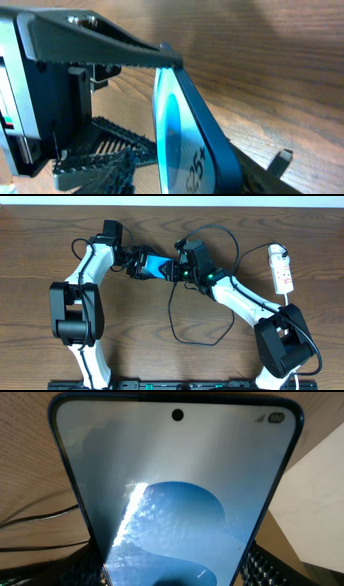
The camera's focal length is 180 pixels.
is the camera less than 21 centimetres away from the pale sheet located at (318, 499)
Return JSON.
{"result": false}
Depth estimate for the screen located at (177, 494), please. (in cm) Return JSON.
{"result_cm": 7.3}
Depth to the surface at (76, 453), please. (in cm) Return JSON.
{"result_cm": 6.5}
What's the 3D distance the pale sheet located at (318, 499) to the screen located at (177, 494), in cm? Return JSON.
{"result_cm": 61.3}
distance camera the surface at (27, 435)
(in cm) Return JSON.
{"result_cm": 10.7}
